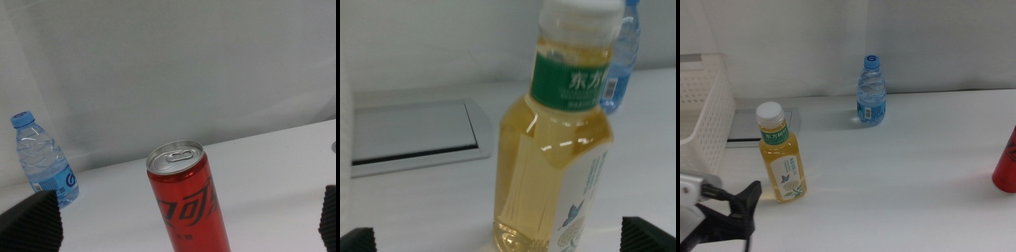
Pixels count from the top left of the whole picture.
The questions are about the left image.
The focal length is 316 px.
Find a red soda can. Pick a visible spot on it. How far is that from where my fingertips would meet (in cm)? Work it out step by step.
Where the fingertips would meet: pixel (197, 213), depth ≈ 11.9 cm
Red soda can: pixel (187, 196), depth ≈ 26.0 cm
Forward = object depth - fingertip depth = 26.0 - 11.9 = 14.1 cm
Right of the fingertips ≈ 0.1 cm
Down from the fingertips ≈ 2.4 cm
Straight-line distance = sqrt(forward^2 + right^2 + down^2) = sqrt(14.1^2 + 0.1^2 + 2.4^2) = 14.3 cm
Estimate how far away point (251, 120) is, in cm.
61.4
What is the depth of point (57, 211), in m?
0.117
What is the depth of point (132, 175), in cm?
57.2
